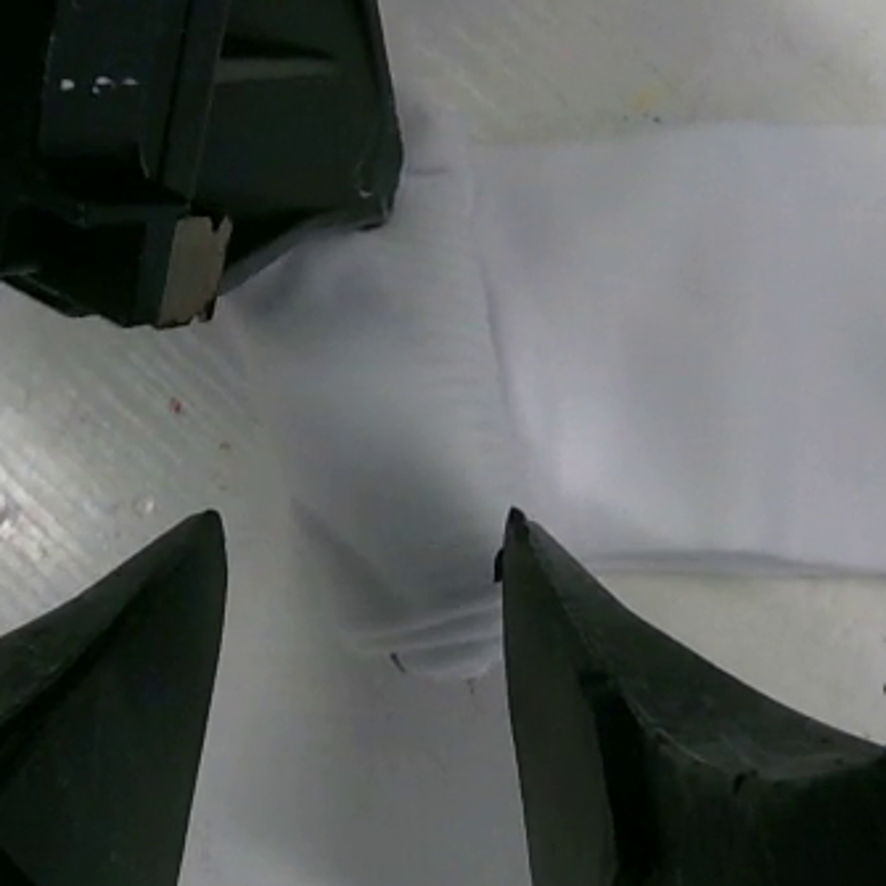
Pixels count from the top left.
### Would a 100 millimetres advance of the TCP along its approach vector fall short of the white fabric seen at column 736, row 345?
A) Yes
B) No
B) No

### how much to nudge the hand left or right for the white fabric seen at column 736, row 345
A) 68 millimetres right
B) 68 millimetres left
A) 68 millimetres right

